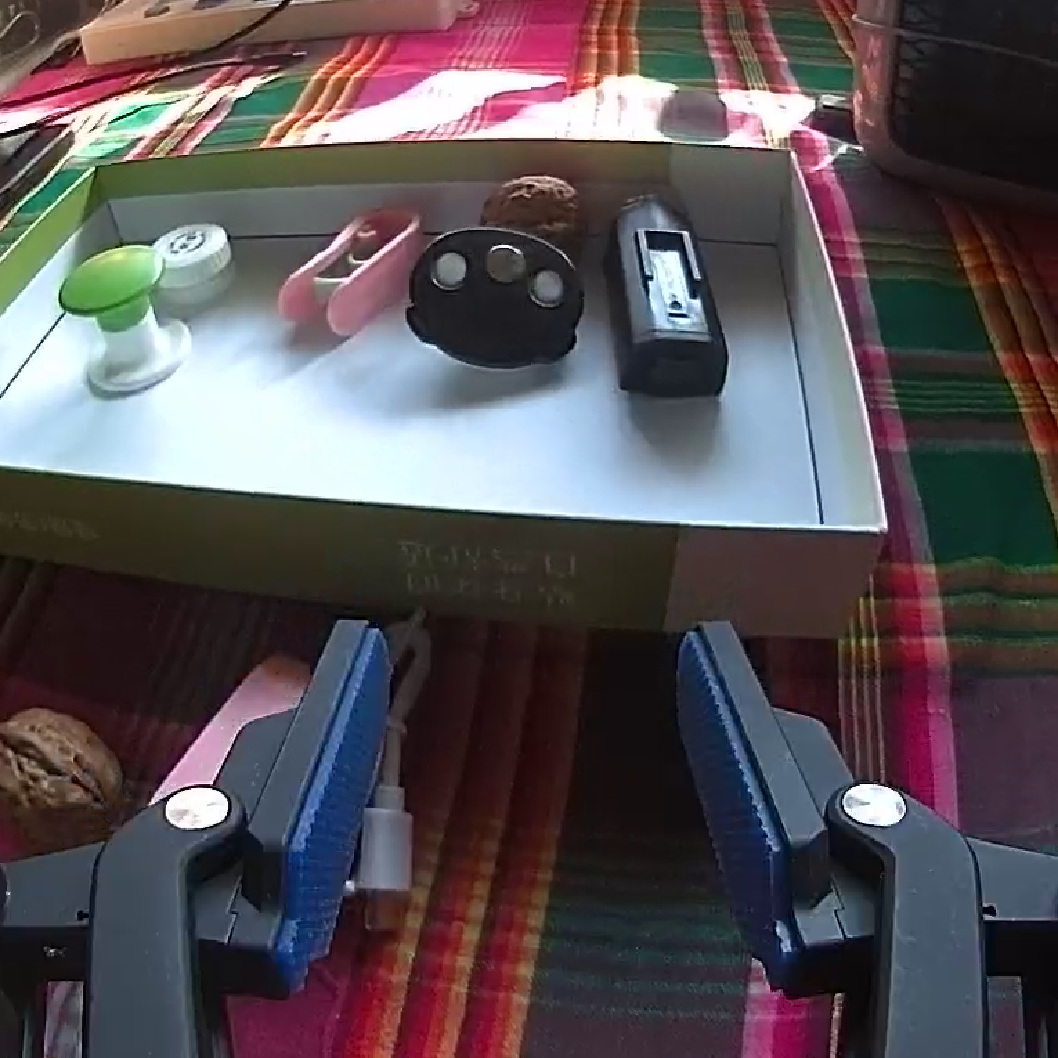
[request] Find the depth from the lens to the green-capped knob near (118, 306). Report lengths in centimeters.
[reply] 21.2 cm
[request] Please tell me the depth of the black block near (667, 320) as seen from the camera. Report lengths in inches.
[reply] 8.1 in
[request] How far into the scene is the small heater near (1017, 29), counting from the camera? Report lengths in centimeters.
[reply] 22.8 cm
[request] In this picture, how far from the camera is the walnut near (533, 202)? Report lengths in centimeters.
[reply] 23.8 cm
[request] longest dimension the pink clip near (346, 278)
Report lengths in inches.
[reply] 1.9 in
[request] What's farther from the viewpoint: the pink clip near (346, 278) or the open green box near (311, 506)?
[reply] the pink clip
